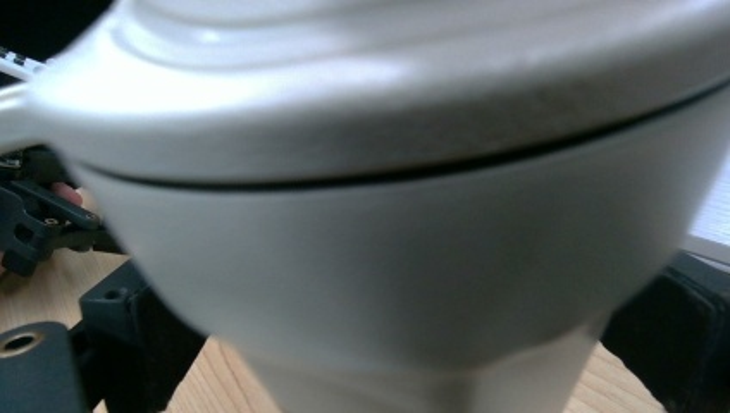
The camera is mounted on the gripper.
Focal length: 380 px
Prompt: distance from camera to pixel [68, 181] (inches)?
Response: 9.9 in

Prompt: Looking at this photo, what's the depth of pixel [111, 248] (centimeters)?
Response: 21.0 cm

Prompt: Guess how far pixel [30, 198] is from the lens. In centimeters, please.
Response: 18.7 cm

